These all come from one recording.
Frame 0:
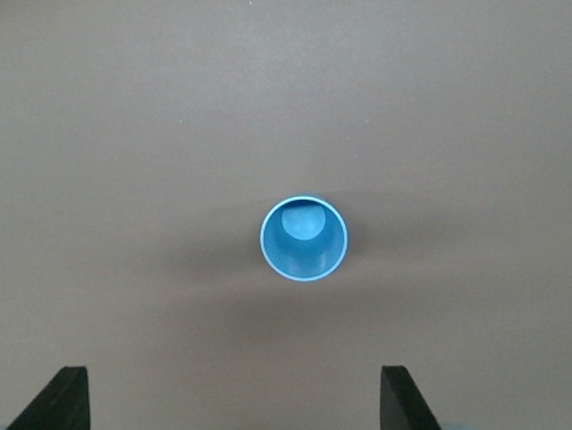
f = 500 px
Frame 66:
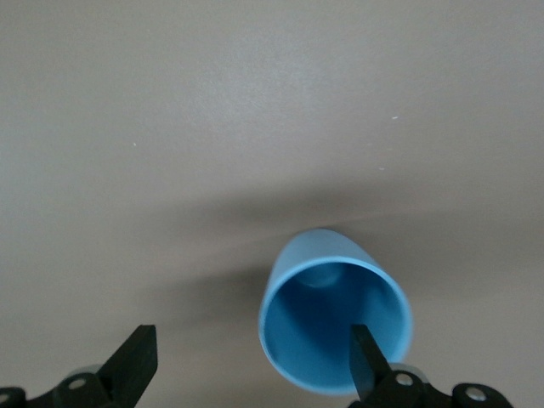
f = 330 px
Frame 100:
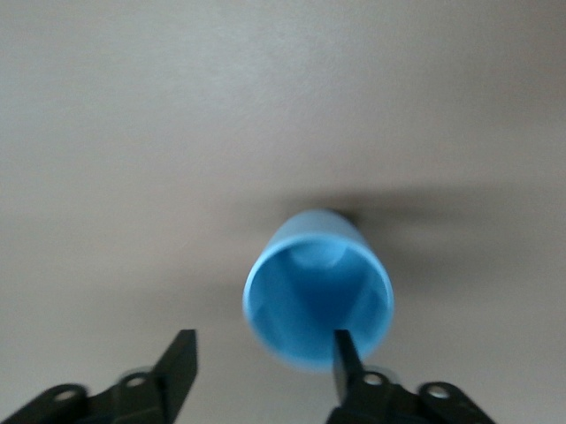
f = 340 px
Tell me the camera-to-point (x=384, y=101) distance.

237mm.

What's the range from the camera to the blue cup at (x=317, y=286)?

258mm.

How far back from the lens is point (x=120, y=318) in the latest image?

303mm.

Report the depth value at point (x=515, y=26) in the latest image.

217mm.

